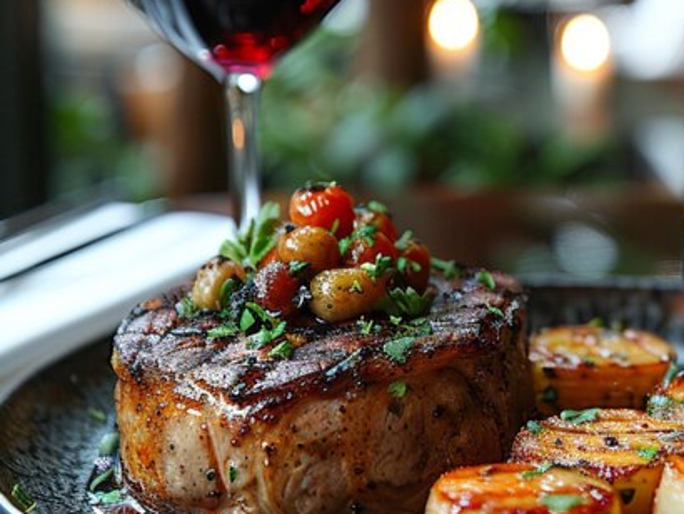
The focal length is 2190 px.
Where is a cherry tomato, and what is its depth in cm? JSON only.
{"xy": [324, 207], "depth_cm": 52.4}
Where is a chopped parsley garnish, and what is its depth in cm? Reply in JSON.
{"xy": [254, 237], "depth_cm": 53.0}
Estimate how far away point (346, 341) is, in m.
0.483
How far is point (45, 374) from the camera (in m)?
0.542
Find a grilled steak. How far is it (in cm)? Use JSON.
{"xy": [319, 411], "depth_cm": 47.2}
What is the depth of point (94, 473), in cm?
51.2
